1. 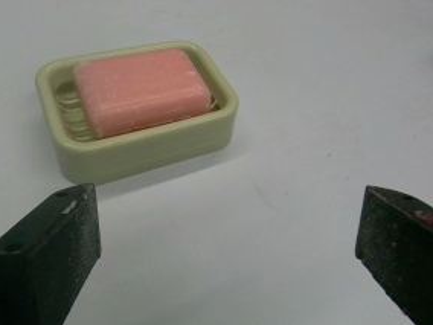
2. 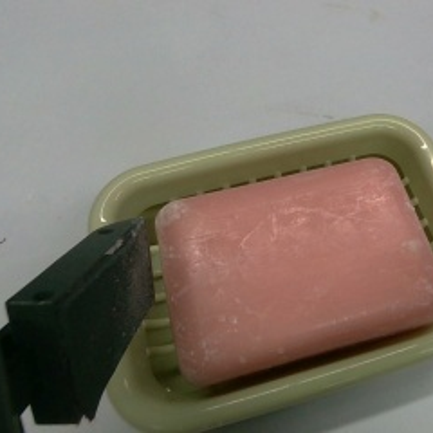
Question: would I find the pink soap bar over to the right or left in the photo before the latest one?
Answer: Left.

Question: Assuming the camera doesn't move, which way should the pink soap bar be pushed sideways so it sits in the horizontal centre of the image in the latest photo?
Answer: Left.

